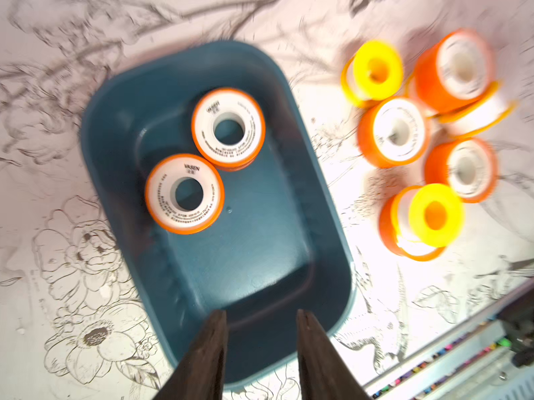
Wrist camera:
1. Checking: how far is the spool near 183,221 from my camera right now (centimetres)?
20.8 centimetres.
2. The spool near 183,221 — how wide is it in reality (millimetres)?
70 millimetres.
